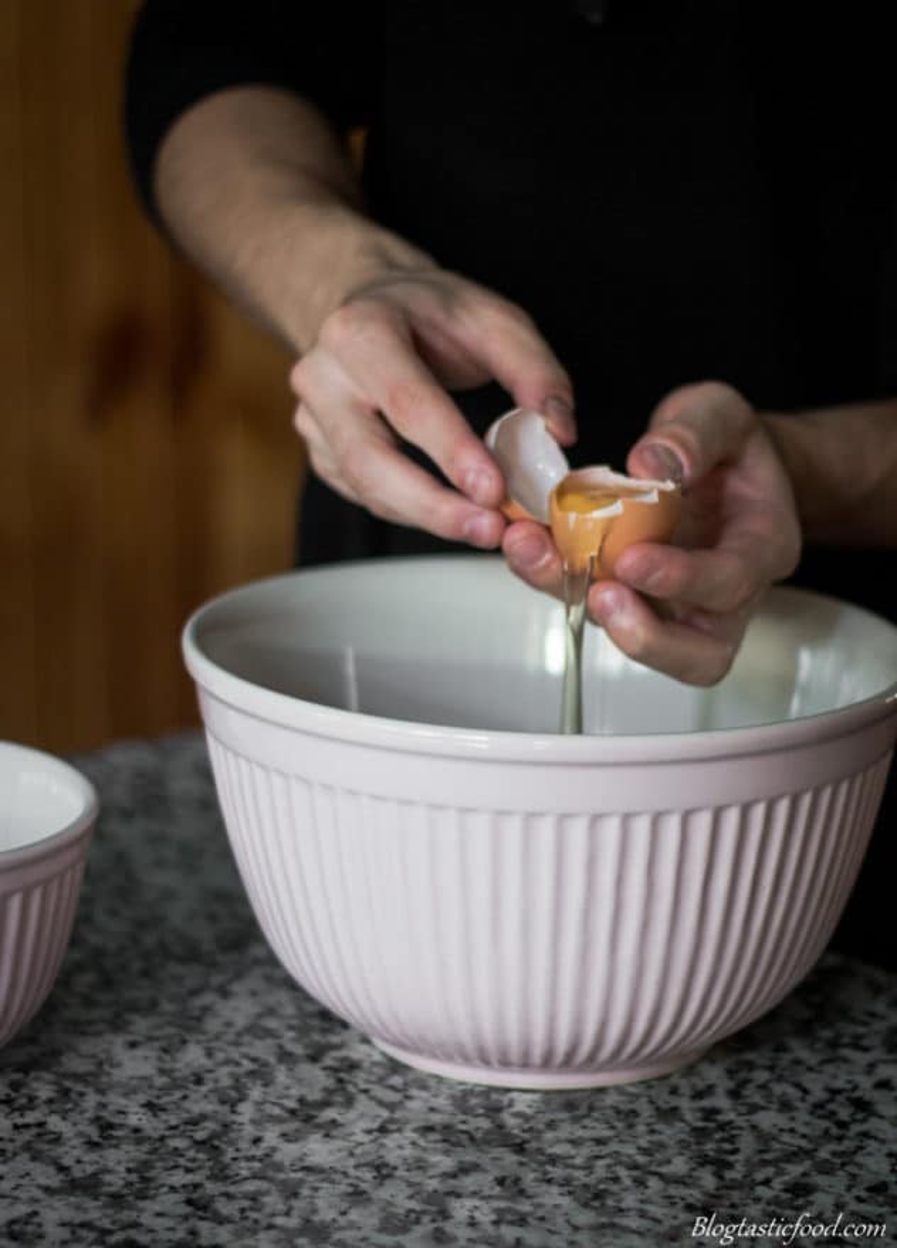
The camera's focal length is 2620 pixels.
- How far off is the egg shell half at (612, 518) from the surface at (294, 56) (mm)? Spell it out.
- four hundred twelve millimetres
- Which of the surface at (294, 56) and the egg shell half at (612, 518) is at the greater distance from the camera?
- the surface at (294, 56)
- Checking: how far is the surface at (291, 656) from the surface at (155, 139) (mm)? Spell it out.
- three hundred forty-three millimetres
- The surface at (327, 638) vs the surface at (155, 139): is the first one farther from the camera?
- nope
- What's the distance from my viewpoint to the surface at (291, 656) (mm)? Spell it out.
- nine hundred twenty-seven millimetres
